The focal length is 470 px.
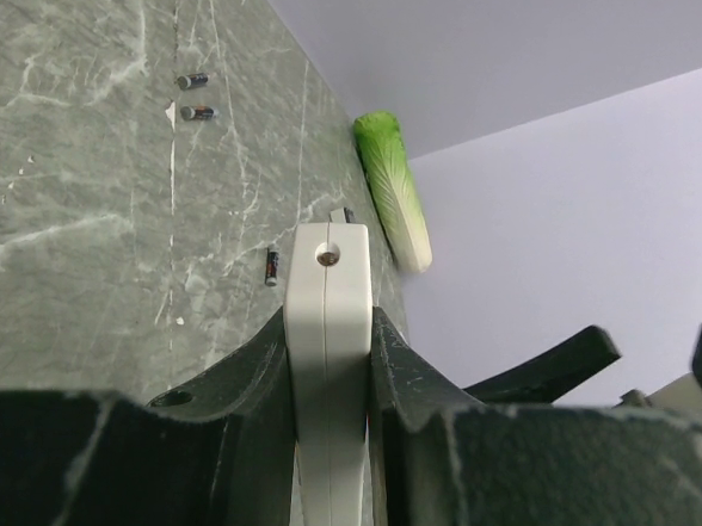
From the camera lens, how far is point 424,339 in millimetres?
883

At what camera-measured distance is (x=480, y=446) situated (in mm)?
35

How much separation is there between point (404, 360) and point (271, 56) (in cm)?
56.1

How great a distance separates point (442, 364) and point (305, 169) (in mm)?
466

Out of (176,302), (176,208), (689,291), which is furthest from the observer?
(689,291)

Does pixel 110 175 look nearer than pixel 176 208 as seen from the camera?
Yes

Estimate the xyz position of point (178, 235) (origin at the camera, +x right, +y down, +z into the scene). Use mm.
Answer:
(-123, -20, 333)

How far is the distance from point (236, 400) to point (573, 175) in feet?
3.009

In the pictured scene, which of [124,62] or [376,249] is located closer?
[124,62]

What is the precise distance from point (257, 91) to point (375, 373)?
47.6 cm

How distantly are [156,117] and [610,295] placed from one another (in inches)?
29.50

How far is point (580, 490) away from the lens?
3.1 cm

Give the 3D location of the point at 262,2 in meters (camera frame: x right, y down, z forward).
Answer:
(-0.113, -0.331, 0.589)

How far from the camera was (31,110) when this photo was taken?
247 millimetres

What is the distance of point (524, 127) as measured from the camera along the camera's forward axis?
92.9 centimetres

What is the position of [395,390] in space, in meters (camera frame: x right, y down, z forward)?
(0.008, 0.023, 0.085)

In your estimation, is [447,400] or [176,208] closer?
[447,400]

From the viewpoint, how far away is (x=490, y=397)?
253 millimetres

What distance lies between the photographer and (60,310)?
0.234 meters

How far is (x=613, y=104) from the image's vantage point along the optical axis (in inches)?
34.33

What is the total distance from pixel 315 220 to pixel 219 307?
9.63 inches

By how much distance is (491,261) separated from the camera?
876 mm

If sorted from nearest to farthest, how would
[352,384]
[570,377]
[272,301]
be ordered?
1. [352,384]
2. [570,377]
3. [272,301]
